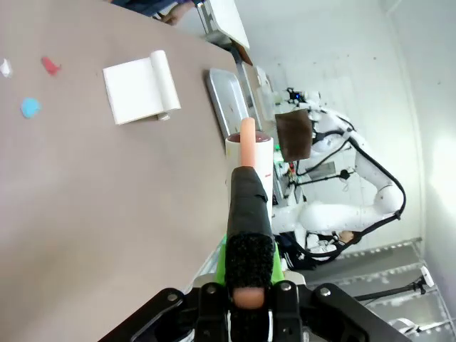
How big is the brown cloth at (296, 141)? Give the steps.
True span: about 16.1 cm
Edges: (291, 112), (300, 159)
Span in the image = sqrt((300 - 291)^2 + (159 - 112)^2) = 48 px
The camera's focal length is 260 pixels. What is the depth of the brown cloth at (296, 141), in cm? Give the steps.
Distance from the camera = focal length * true span / span in the image = 260 * 16.1 / 48 = 87.2 cm
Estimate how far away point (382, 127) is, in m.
3.306
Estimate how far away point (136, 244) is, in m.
0.394
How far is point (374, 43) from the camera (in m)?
2.983
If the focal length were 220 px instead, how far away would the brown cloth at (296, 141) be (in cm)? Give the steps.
Distance from the camera = focal length * true span / span in the image = 220 * 16.1 / 48 = 73.8 cm
